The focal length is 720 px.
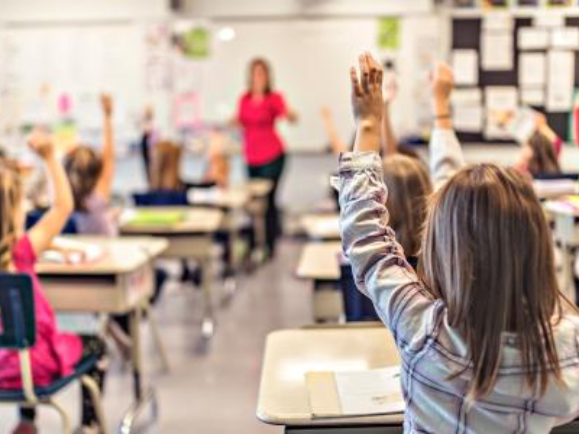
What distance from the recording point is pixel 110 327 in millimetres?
3455

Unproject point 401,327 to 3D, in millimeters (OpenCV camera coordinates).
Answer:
(182, 180, 1169)

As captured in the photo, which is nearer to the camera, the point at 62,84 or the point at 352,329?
the point at 352,329

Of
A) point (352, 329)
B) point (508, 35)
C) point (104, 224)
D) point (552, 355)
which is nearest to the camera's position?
point (552, 355)

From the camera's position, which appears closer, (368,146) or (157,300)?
(368,146)

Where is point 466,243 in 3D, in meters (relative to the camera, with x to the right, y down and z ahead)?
(0.26, 0.04, 1.07)

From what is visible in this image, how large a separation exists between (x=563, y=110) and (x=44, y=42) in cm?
555

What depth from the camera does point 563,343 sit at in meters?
1.10

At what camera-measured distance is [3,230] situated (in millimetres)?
2347

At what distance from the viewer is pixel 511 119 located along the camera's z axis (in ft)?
8.70

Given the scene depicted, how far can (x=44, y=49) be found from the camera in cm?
663

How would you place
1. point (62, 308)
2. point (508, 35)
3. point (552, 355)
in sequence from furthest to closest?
point (62, 308)
point (508, 35)
point (552, 355)

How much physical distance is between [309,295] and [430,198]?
3523mm

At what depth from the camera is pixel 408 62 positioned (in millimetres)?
6206

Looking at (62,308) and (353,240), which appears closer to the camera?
(353,240)

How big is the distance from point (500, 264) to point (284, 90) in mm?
5603

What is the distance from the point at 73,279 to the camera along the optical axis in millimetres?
2747

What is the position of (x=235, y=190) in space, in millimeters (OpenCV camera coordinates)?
(-389, -192, 5203)

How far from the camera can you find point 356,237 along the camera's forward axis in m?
1.20

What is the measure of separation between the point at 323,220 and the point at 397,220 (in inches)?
57.4

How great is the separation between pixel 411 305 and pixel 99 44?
19.7 ft

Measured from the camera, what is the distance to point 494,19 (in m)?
2.35

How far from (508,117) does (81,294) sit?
5.68 feet
